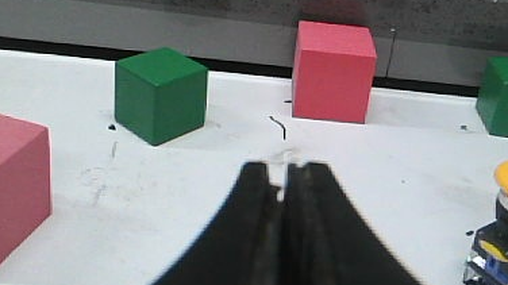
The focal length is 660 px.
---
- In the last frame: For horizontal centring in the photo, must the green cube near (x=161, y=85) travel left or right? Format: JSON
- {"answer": "right"}
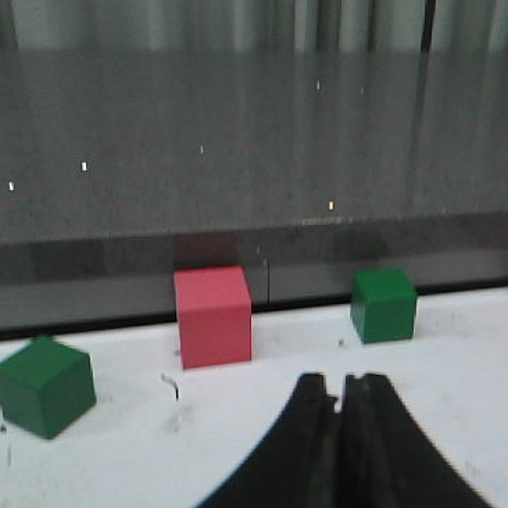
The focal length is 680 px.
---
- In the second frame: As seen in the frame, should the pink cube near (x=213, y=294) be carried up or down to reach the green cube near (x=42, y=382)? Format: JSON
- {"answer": "down"}
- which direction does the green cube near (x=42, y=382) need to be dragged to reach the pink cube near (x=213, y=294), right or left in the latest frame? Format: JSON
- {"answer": "right"}
